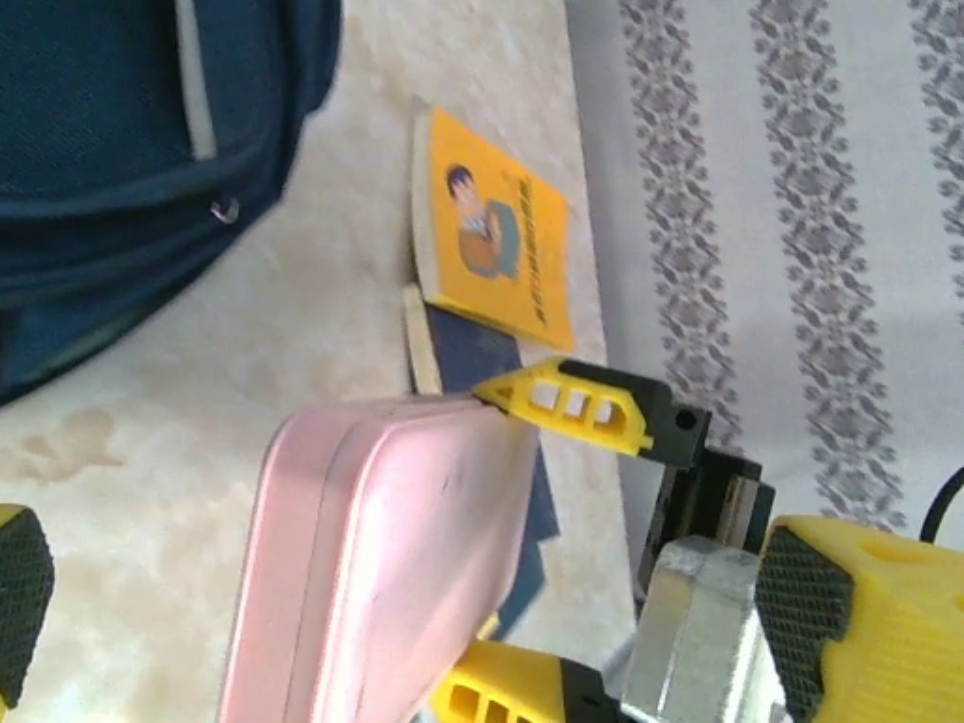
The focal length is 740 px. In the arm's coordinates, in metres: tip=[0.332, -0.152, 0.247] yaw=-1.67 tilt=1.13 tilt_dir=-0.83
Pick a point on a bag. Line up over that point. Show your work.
Bag: at (76, 19)
Going straight down, the gripper lands: left of the picture
Error right in the picture ≈ 0.018 m
Error up in the picture ≈ 0.143 m
Picture right, in the arm's axes = (cos(yaw), sin(yaw)) = (cos(-1.67), sin(-1.67)) = (-0.099, -0.995)
Picture up, in the arm's axes = (-sin(yaw), cos(yaw)) = (0.995, -0.099)
Move = error right · picture right + error up · picture up = 0.018 · (-0.099, -0.995) + 0.143 · (0.995, -0.099) = (0.141, -0.032) m
New position = tip + move = (0.332, -0.152) + (0.141, -0.032) = (0.473, -0.184) m
Length of the move = √(0.141² + (-0.032)²) = 0.145 m
Lined up before moving (within 0.02 m)? 0.145 ≥ 0.02, so no
